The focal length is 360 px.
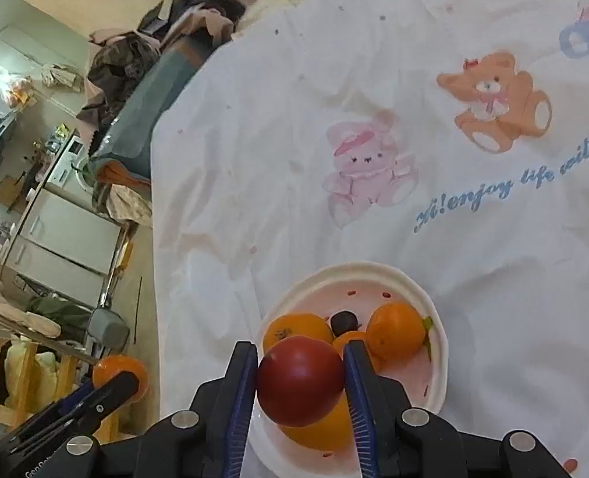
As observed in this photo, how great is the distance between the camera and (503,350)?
201 millimetres

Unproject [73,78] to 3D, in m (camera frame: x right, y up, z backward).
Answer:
(-1.909, 1.425, -2.460)

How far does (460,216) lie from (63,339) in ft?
8.089

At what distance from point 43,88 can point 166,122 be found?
276.7 cm

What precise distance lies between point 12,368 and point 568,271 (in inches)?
90.74

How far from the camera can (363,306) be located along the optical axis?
0.307 metres

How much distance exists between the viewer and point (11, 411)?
1.243 metres

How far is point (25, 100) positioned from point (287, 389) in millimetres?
3340

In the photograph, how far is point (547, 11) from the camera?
0.272 metres

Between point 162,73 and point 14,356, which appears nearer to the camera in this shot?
point 162,73

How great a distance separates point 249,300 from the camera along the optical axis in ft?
1.287

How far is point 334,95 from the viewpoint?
1.543 feet

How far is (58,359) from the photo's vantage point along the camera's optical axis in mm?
1741

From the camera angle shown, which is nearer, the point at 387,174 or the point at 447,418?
the point at 447,418

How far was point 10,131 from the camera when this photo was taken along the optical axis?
7.577 feet

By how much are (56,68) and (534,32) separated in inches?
131.99

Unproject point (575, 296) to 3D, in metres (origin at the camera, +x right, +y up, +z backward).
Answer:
(0.186, -0.035, -0.181)

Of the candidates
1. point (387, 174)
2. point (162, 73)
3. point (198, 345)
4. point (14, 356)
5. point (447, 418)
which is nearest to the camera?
point (447, 418)

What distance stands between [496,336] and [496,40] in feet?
1.059

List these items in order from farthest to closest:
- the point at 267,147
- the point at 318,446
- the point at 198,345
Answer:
the point at 267,147 > the point at 198,345 > the point at 318,446

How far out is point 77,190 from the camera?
95.49 inches

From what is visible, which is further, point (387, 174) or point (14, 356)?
point (14, 356)

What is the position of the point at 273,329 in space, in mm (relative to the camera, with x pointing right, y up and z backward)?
(-18, -77, -298)
